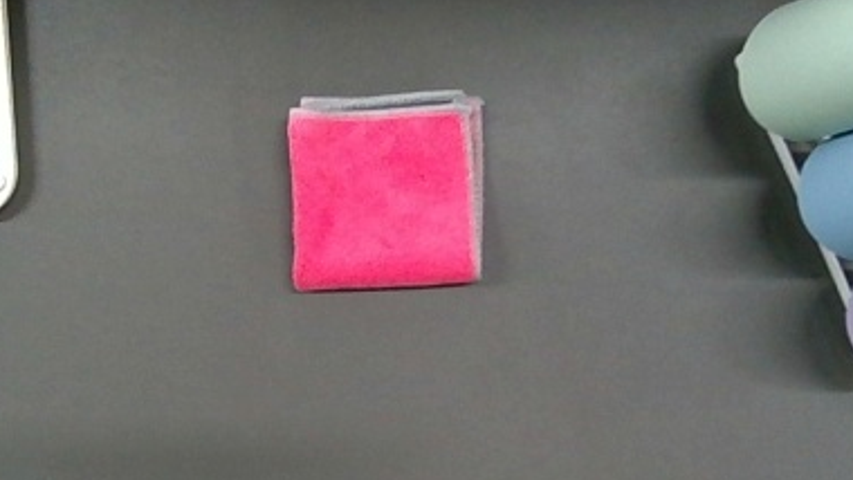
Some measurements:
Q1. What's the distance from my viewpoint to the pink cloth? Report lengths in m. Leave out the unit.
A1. 0.545

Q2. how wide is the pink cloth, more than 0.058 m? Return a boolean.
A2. true

